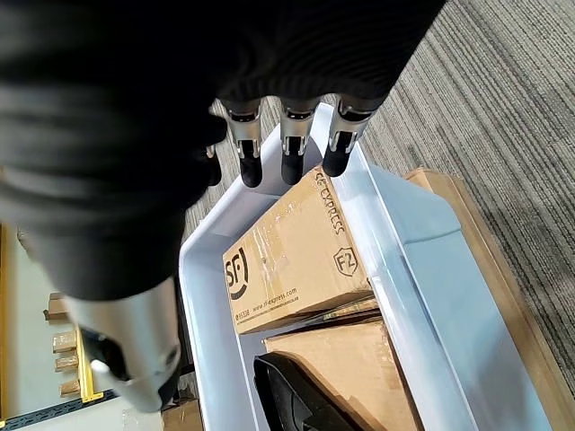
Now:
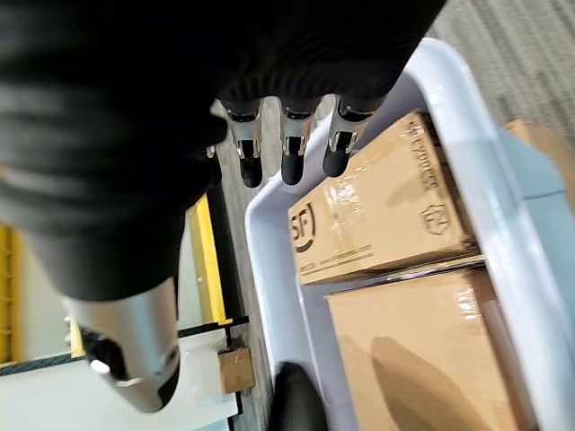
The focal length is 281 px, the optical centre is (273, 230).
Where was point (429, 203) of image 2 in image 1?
[339, 246]
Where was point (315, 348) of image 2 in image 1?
[256, 401]
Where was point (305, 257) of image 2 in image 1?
[240, 304]
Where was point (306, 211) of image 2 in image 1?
[239, 256]
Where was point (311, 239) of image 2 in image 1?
[244, 284]
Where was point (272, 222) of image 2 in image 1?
[206, 266]
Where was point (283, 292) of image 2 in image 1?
[220, 341]
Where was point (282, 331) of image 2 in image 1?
[219, 386]
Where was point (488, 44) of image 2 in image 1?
[395, 103]
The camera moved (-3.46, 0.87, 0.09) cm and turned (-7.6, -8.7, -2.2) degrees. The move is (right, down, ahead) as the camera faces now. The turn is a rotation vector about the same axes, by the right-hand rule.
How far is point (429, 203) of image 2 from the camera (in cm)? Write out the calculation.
Match in image 1: (339, 246)
Lens distortion: small
Without the rotation = (339, 246) rotated by (7.6, 8.7, 2.2) degrees = (386, 212)
Parallax in x = 386 - 429 = -43 px
Pixels from centre = 386 - 273 = 113 px
Depth = (focal length * move right - pixels from centre * move ahead) / parallax = (281 * (-3.46) - 113 * 0.09) / (-43) = (-972.26 - 10.17) / (-43) = -982.43 / (-43) = 22.8 cm
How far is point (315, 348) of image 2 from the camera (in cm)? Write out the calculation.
Match in image 1: (256, 401)
Lens distortion: small
Without the rotation = (256, 401) rotated by (7.6, 8.7, 2.2) degrees = (293, 354)
Parallax in x = 293 - 315 = -22 px
Pixels from centre = 293 - 273 = 20 px
Depth = (focal length * move right - pixels from centre * move ahead) / parallax = (281 * (-3.46) - 20 * 0.09) / (-22) = (-972.26 - 1.8) / (-22) = -974.06 / (-22) = 44.3 cm
